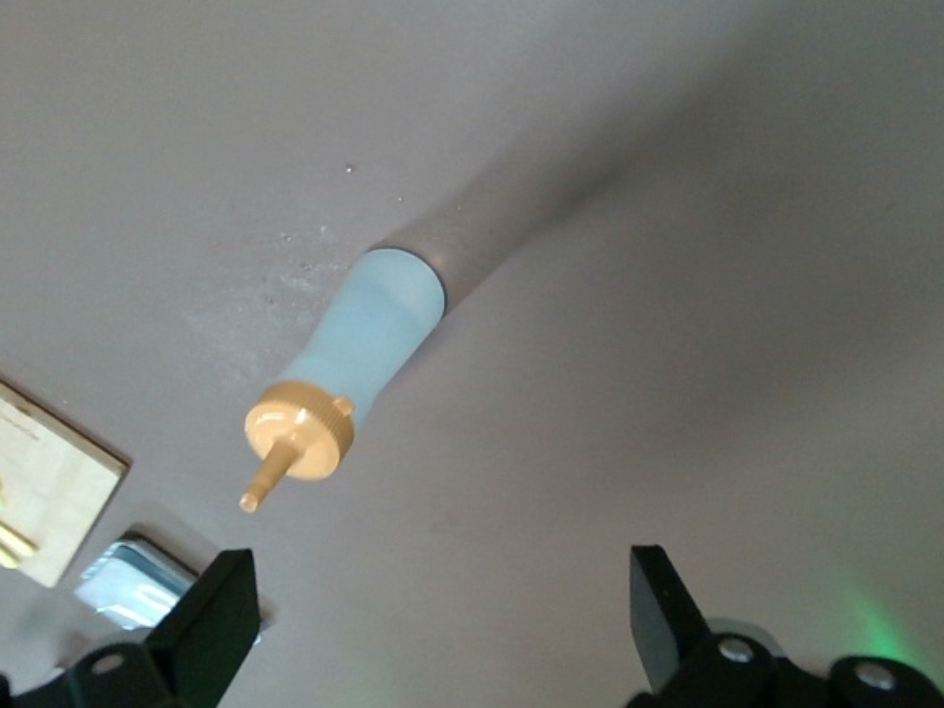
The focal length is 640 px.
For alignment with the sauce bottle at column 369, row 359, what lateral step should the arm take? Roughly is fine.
5cm to the left, roughly.

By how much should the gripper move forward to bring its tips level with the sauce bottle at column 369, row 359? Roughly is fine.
Still 20cm.

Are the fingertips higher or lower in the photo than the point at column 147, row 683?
In the photo, the fingertips appear higher than the point at column 147, row 683.

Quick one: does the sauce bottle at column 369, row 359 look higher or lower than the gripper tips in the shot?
The sauce bottle at column 369, row 359 is higher in the shot.

